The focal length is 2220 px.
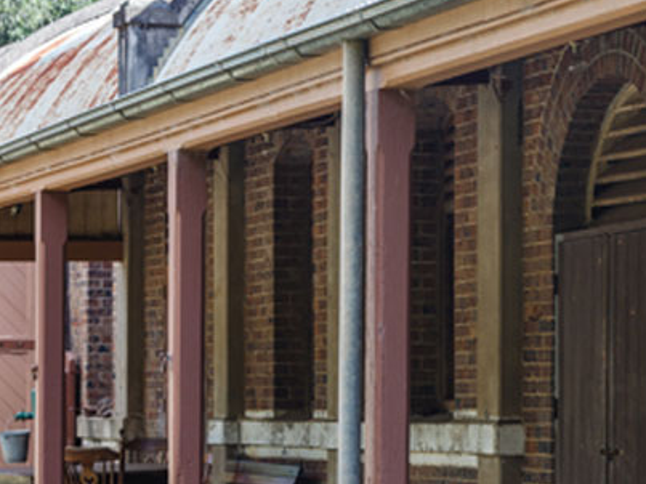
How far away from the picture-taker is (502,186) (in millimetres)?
13322

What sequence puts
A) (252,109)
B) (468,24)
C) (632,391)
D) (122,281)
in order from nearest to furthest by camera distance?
(468,24) → (252,109) → (632,391) → (122,281)

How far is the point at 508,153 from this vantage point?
1332 cm

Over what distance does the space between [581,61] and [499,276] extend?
1549 millimetres

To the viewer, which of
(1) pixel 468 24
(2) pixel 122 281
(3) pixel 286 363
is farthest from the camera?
(2) pixel 122 281

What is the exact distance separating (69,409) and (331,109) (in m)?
12.7

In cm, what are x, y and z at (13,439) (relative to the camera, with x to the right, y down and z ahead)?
(-269, 173, 1979)

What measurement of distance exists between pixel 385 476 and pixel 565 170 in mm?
4729

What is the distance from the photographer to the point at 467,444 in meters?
13.6

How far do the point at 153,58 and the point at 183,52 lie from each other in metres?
0.50

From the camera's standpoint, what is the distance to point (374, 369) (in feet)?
27.8

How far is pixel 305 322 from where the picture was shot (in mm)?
17120

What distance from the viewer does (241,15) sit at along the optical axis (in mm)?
10542

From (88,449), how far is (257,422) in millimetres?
2334

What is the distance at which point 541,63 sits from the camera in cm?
1308

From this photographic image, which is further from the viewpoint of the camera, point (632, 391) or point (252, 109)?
point (632, 391)

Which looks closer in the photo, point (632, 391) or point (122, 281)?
point (632, 391)

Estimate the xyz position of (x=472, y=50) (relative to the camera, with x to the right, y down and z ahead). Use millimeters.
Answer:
(522, -673, 7787)

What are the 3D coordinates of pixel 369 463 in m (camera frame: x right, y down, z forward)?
(0.18, 0.85, 8.50)

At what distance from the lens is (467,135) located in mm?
13835

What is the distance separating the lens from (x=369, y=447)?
8509 millimetres

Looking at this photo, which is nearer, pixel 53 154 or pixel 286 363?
pixel 53 154

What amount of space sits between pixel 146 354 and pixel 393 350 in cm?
1167
